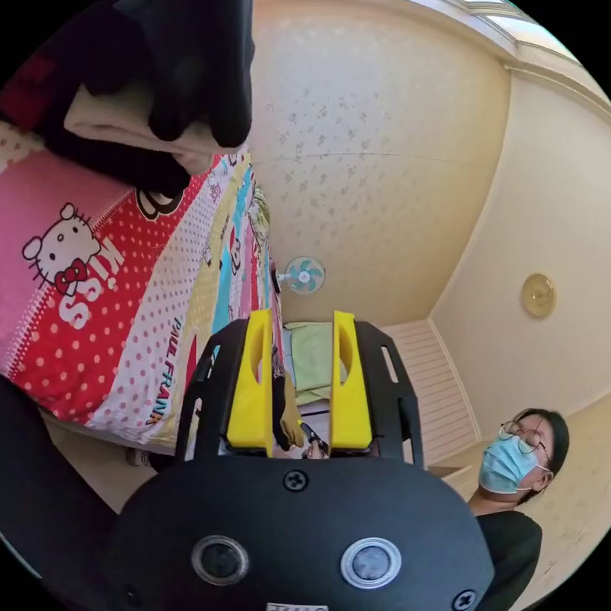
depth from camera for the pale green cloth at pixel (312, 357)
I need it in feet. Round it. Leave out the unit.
9
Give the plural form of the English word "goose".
The plural of "goose" is "geese".
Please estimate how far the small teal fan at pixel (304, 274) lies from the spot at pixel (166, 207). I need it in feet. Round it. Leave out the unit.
6
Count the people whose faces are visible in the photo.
One
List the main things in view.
Gripper, cartoon-print bed cover, dark clothing, fan, pale green cloth, ceiling light, person, window
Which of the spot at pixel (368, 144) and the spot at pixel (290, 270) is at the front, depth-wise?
spot at pixel (368, 144)
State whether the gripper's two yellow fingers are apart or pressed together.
Apart
